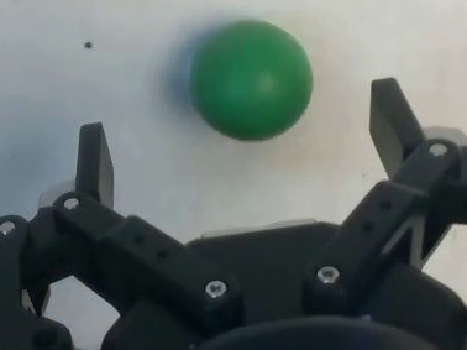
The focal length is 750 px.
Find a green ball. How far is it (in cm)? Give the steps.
Pixel: (250, 71)
Edge pixels: (190, 80), (311, 80)
Size in the image = 311 − 190 = 121 px
Real size ≈ 4.3 cm
Distance = focal length × real size ÷ size in the image = 750 × 4.3 ÷ 121 = 26.7 cm
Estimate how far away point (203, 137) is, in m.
0.312
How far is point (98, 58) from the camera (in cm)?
29.1
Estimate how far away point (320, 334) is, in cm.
11.7
